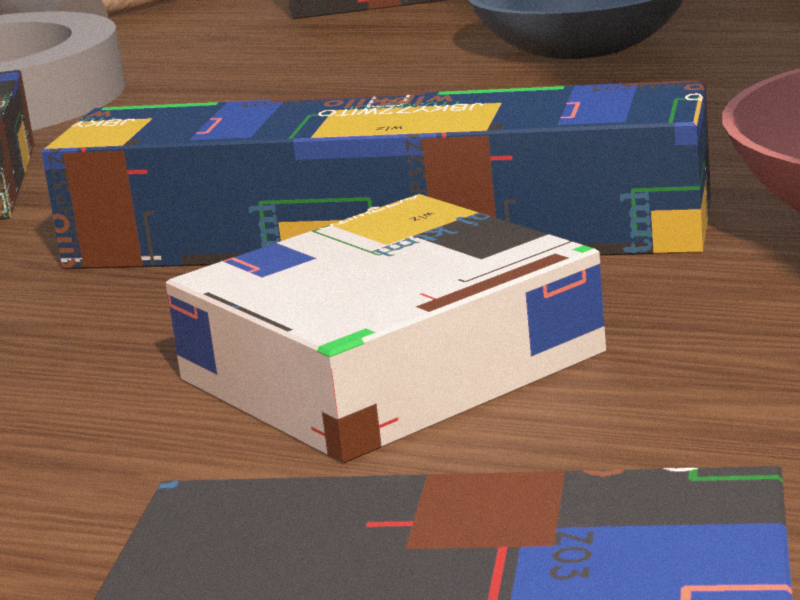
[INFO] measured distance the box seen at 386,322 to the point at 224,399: 6 cm
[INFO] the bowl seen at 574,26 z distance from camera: 70 cm
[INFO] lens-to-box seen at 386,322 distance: 42 cm
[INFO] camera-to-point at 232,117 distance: 55 cm
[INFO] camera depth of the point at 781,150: 54 cm
